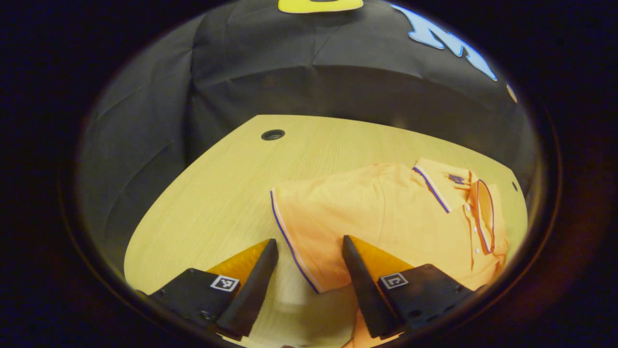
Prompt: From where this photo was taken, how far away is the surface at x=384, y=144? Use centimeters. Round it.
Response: approximately 31 cm

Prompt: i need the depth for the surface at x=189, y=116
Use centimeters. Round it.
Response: approximately 57 cm

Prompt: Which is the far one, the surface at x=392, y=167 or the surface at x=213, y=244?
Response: the surface at x=392, y=167

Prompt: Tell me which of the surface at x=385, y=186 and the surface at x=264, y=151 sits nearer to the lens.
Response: the surface at x=385, y=186

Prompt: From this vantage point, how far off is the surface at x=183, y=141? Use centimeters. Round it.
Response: approximately 58 cm

